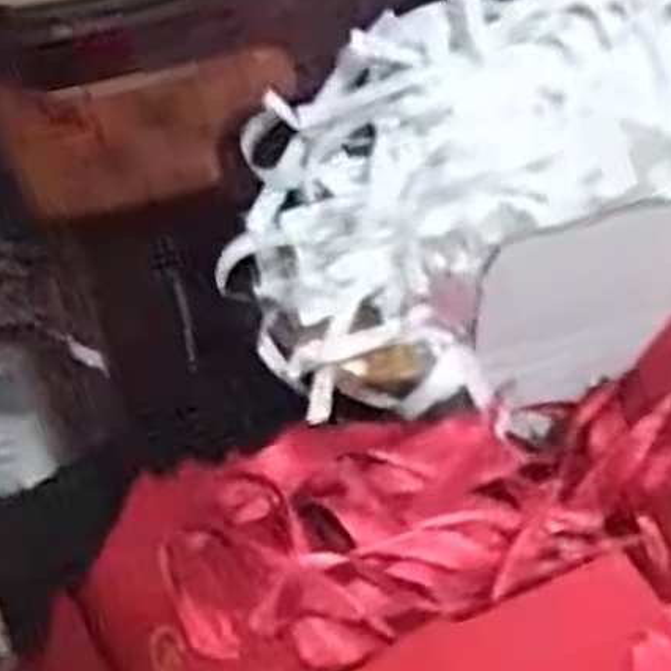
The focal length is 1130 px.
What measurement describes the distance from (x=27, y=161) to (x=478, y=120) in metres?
0.233

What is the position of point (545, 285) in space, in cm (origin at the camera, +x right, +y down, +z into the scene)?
(9.6, -2.2, 52.2)

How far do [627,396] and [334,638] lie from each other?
20.5cm

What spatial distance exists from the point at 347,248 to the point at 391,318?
0.132 ft

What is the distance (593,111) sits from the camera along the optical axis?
51.5 cm

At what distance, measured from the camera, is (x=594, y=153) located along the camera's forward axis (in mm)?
507

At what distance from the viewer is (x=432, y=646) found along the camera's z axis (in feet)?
1.319

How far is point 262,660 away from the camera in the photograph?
437 millimetres

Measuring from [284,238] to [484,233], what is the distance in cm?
10.8

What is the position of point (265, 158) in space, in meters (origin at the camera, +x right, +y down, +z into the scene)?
(-0.035, -0.087, 0.580)

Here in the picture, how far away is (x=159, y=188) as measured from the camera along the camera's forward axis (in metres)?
0.601

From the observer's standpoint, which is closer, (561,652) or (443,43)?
(561,652)

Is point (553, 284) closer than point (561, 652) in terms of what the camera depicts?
No

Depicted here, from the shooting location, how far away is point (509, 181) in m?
0.489

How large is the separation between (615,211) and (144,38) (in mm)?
226

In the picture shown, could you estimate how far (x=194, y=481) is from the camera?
1.652 feet

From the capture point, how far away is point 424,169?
513 millimetres

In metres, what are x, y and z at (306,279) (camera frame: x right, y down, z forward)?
(-0.013, -0.024, 0.526)

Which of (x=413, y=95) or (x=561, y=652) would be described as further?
(x=413, y=95)

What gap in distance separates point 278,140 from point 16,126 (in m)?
0.128

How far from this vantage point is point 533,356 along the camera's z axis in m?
0.560
